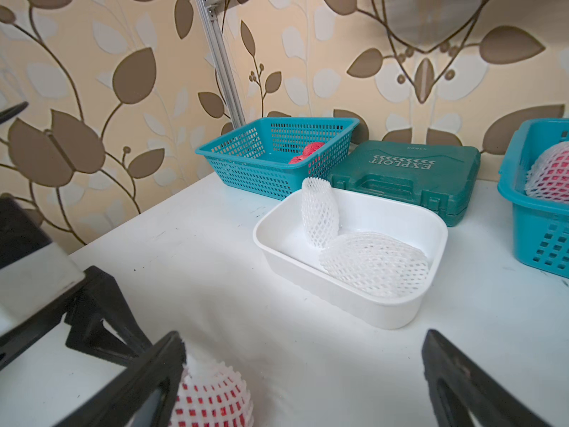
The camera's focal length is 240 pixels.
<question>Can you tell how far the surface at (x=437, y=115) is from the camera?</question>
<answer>Approximately 469 mm</answer>
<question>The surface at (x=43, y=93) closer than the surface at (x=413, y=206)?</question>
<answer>No</answer>
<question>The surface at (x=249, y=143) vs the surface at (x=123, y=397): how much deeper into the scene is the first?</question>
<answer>Approximately 674 mm</answer>
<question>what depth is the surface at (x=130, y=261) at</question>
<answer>Approximately 490 mm</answer>
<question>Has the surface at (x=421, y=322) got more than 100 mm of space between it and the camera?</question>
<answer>Yes</answer>
